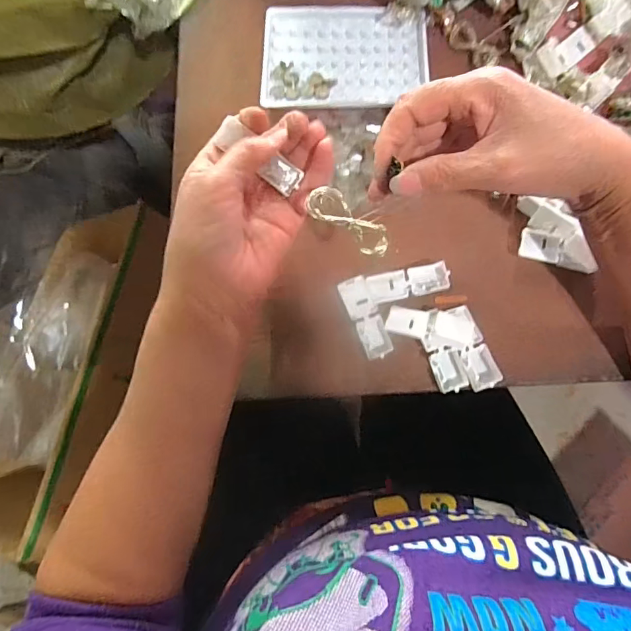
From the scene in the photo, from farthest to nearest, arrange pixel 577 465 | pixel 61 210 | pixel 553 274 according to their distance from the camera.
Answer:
1. pixel 577 465
2. pixel 61 210
3. pixel 553 274

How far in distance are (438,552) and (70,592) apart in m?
0.198

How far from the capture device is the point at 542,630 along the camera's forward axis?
213 millimetres

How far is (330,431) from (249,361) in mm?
265

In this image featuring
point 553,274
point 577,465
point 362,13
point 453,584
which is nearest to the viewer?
point 453,584

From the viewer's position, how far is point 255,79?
36.2cm

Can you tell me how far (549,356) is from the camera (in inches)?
12.24

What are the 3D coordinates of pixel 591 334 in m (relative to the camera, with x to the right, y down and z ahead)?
(0.187, 0.012, 0.308)

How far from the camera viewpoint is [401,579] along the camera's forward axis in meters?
0.222

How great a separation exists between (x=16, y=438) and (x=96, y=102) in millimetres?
566

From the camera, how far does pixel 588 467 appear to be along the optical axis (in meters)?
0.958

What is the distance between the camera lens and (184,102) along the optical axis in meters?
0.365

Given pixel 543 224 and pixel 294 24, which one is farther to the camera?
pixel 294 24

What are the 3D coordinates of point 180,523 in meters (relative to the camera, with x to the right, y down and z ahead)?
(-0.076, 0.117, 0.276)

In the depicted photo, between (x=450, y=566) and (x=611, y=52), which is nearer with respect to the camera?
(x=450, y=566)

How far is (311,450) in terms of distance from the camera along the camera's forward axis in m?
0.549

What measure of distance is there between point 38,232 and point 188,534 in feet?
2.231

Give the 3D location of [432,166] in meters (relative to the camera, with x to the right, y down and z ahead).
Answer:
(0.063, -0.080, 0.240)

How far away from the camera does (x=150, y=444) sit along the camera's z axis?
0.860 ft

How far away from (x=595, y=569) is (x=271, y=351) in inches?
8.63

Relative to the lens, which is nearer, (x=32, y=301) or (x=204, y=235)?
(x=204, y=235)

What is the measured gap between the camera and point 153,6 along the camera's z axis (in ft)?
1.231

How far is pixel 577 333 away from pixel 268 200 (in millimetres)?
225
